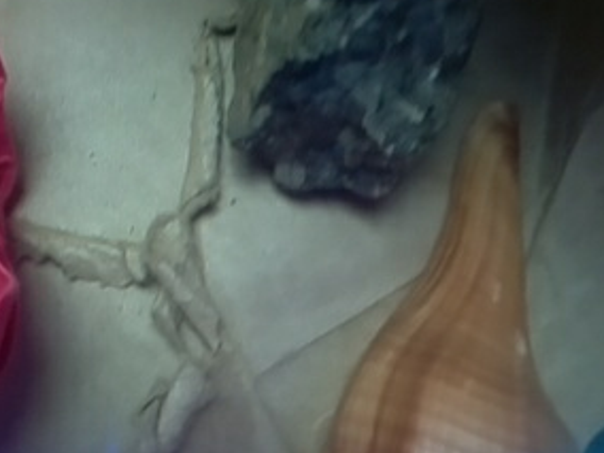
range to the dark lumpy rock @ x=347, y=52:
8 cm
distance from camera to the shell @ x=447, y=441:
8 cm
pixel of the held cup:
can't see any held cup
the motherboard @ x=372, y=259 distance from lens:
not in the image
